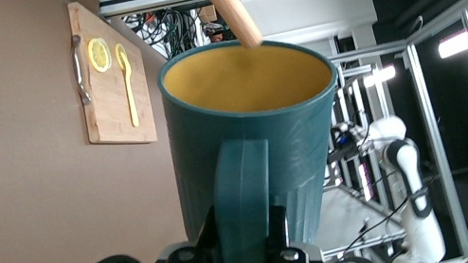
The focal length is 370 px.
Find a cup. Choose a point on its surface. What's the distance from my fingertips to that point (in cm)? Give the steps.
Where the fingertips would meet: at (247, 226), depth: about 16.4 cm
Cup: at (227, 166), depth: about 12.1 cm
Forward = object depth - fingertip depth = 12.1 - 16.4 = -4.3 cm
Right of the fingertips: about -0.4 cm
Down from the fingertips: about -3.6 cm
Distance = sqrt(forward^2 + right^2 + down^2) = sqrt((-4.3)^2 + (-0.4)^2 + (-3.6)^2) = 5.6 cm
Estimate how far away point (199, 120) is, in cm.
13.3
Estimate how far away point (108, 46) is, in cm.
71.0
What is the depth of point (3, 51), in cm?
41.9
